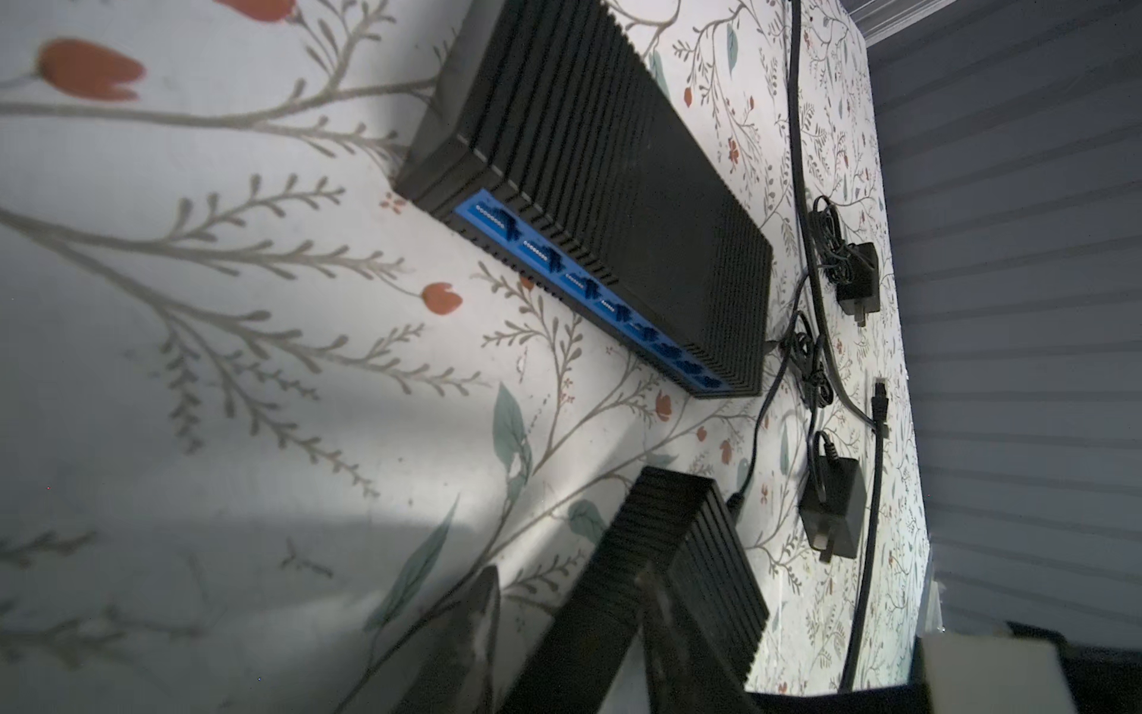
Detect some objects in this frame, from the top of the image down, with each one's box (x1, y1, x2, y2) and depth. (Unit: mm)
1. black network switch: [395, 0, 772, 397]; 87 mm
2. black power adapter: [836, 242, 880, 327]; 345 mm
3. black power adapter: [799, 433, 867, 563]; 244 mm
4. black network switch: [500, 467, 768, 714]; 119 mm

